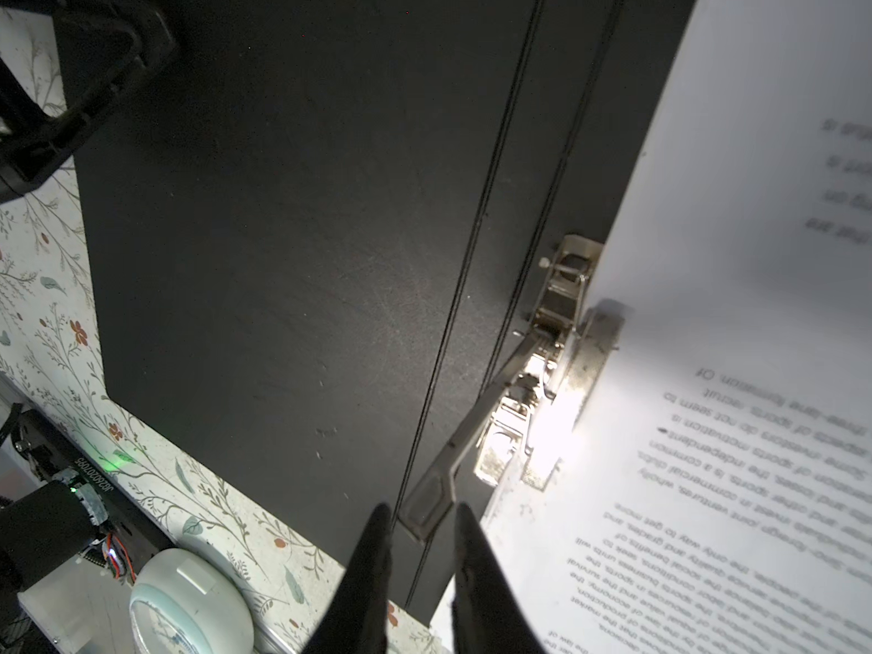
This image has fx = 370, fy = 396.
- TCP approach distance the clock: 0.086 meters
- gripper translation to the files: 0.093 meters to the right, then 0.052 meters up, then 0.028 meters forward
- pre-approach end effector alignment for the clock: 0.162 meters to the left, then 0.199 meters down
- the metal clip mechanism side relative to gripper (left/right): right
